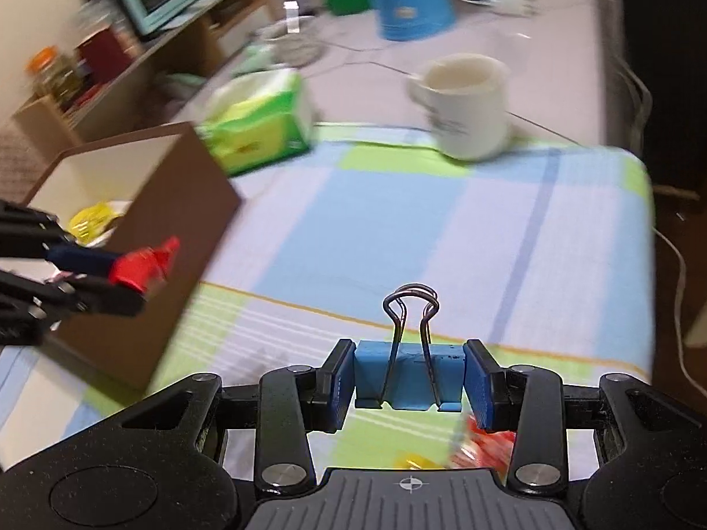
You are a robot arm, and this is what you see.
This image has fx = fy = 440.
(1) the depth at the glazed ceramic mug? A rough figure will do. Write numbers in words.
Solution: thirty-seven centimetres
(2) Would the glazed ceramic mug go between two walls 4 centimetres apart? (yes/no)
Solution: no
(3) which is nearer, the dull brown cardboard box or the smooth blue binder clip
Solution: the smooth blue binder clip
